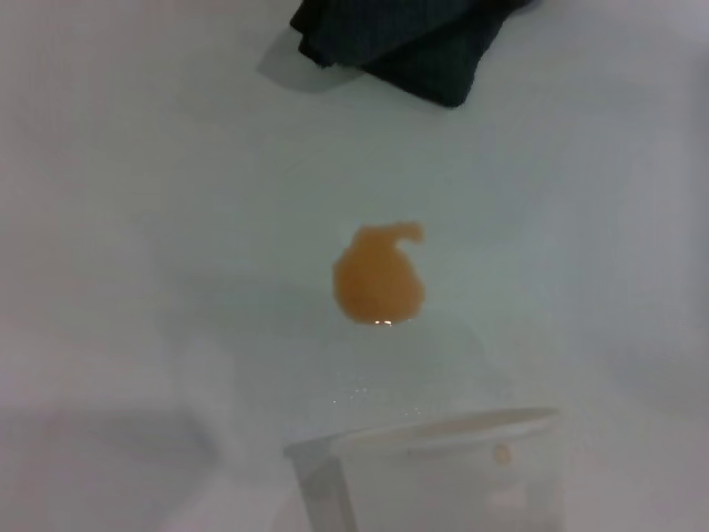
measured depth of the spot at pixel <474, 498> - 24.9 cm
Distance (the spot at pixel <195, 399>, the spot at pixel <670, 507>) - 18.6 cm
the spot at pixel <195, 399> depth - 24.0 cm
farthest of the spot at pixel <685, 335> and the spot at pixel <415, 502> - the spot at pixel <685, 335>
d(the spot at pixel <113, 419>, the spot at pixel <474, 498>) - 13.2 cm
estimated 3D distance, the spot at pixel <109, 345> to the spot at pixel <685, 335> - 23.2 cm
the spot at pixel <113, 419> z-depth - 23.3 cm
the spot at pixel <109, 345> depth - 24.0 cm
